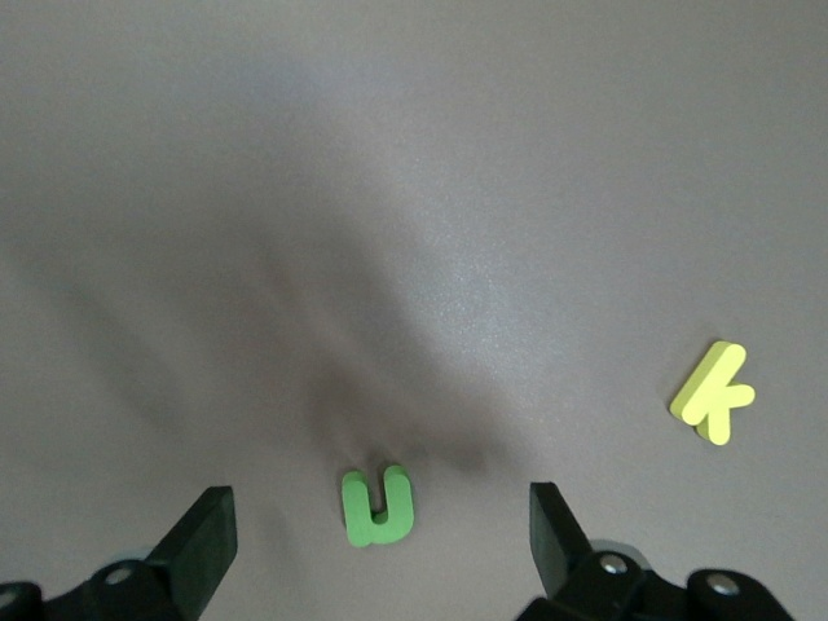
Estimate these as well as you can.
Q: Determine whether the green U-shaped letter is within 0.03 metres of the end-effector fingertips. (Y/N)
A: Y
